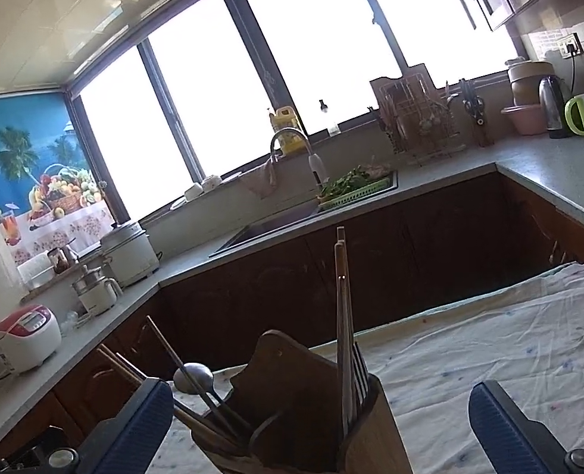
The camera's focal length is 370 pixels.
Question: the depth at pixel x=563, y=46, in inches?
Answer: 41.0

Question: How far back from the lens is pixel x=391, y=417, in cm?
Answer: 22.7

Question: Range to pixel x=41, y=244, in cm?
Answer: 169.7

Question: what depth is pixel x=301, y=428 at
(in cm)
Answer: 24.3

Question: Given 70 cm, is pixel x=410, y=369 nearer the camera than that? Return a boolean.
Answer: True

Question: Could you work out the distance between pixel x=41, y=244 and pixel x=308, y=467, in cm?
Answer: 204.9

